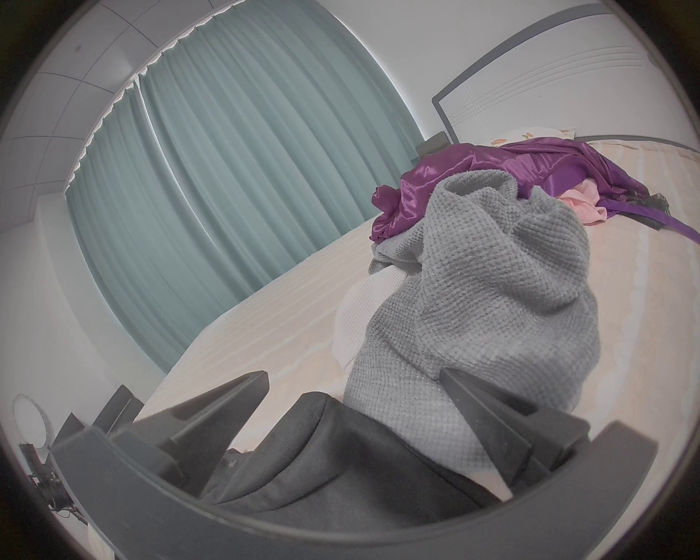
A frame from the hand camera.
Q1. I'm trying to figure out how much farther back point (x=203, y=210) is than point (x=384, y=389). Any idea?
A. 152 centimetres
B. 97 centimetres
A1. B. 97 centimetres

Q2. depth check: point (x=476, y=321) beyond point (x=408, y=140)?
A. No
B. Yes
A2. A. No

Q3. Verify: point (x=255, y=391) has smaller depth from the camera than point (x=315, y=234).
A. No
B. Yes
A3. B. Yes

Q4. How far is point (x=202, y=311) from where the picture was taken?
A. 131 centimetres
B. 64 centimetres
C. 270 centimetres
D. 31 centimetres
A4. A. 131 centimetres

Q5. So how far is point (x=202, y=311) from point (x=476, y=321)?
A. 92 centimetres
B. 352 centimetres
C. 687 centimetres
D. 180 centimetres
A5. D. 180 centimetres

